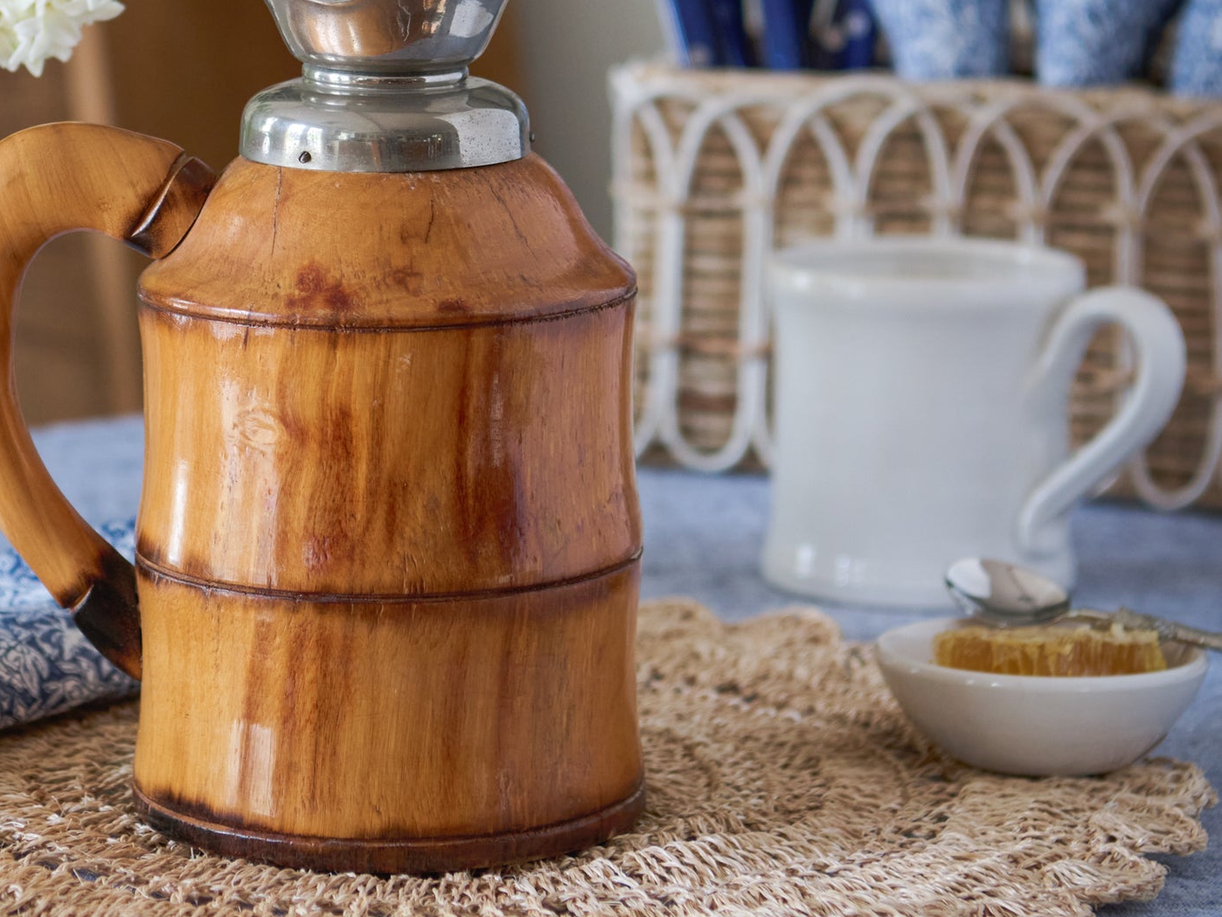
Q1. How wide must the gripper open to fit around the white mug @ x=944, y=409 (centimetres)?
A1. about 13.1 centimetres

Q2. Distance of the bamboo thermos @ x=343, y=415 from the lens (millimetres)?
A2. about 763 millimetres

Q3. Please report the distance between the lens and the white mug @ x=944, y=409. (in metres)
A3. about 1.053 metres

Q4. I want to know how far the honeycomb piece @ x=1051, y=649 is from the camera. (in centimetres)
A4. about 87.9 centimetres

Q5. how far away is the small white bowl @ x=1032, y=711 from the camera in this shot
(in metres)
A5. about 0.845 metres

